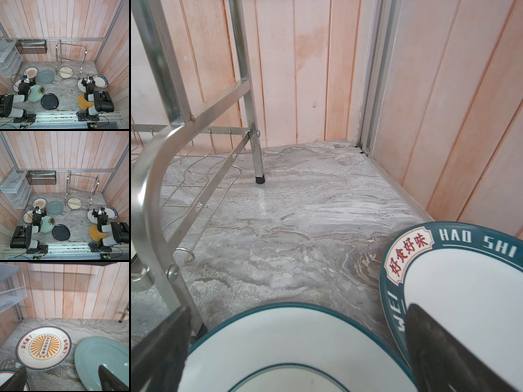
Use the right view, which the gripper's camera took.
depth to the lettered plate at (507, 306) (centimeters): 19.8
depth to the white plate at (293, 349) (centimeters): 17.0
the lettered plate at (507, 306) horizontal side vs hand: right
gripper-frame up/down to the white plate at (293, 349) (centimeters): down 9.1
